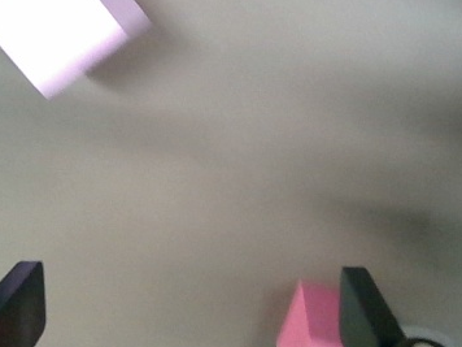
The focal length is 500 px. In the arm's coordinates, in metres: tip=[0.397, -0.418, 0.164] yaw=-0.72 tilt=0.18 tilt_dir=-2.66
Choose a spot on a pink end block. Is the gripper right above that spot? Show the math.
Pink end block: at (48, 1)
Going straight down, the gripper lands at: (226, 129)
Error right in the picture ~ -0.085 m
Error up in the picture ~ 0.088 m
Picture right, in the arm's axes = (cos(yaw), sin(yaw)) = (cos(-0.72), sin(-0.72)) = (0.752, -0.659)
Picture up, in the arm's axes = (-sin(yaw), cos(yaw)) = (0.659, 0.752)
Move = error right * picture right + error up * picture up = -0.085 * (0.752, -0.659) + 0.088 * (0.659, 0.752) = (-0.006, 0.122) m
New position = tip + move = (0.397, -0.418) + (-0.006, 0.122) = (0.391, -0.296) m
Distance to move = sqrt((-0.006)**2 + 0.122**2) = 0.122 m
Lined up (within 0.02 m)? 0.122 >= 0.02, so no
